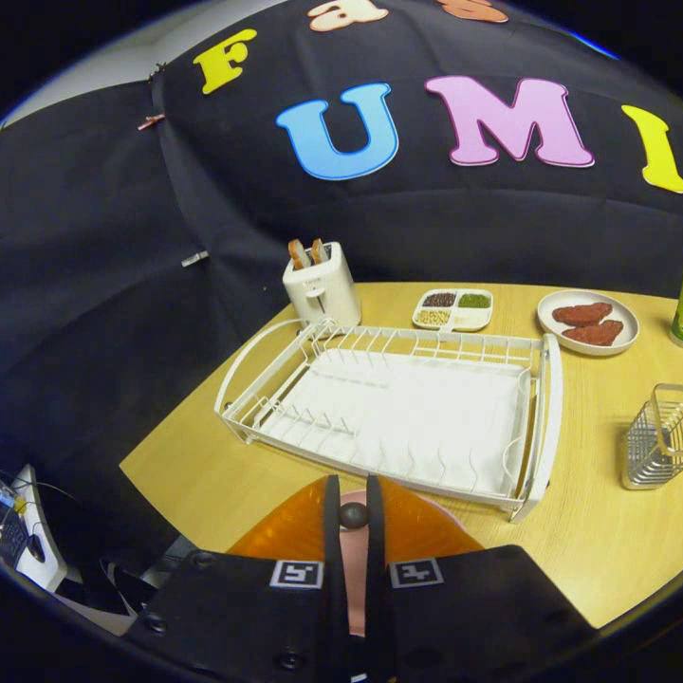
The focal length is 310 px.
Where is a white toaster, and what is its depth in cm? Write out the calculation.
Pixel: (321, 287)
Endpoints: (292, 302), (352, 279)
Size in pixels = √((352 − 292)² + (302 − 279)²) = 64 px
Real size ≈ 12.4 cm
Depth = focal length × real size / size in pixels = 310 × 12.4 / 64 = 60.1 cm
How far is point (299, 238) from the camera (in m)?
0.859
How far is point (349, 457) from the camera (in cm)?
37.1
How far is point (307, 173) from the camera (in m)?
0.695
